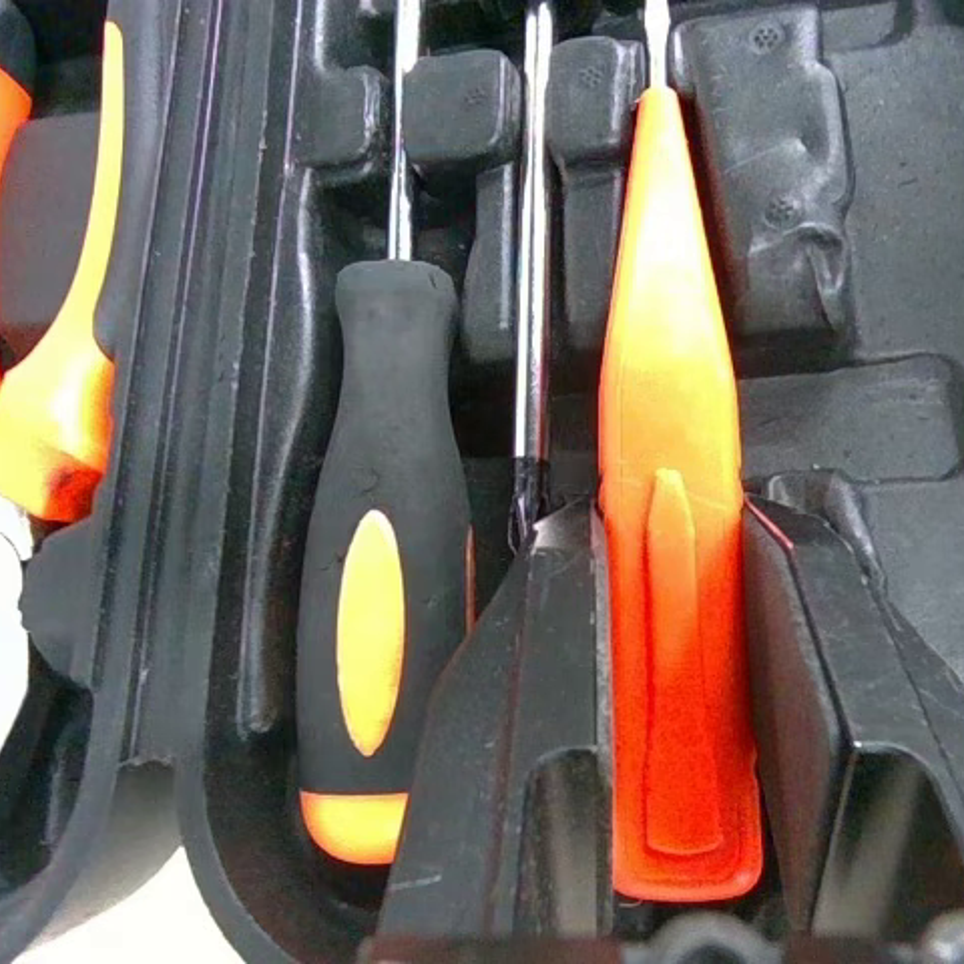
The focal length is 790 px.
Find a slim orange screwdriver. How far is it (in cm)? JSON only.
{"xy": [687, 798], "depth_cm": 8.5}
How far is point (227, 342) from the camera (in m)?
0.107
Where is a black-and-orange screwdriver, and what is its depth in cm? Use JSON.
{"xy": [388, 553], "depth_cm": 9.9}
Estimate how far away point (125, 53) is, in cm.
12.4
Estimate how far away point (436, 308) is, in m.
0.108
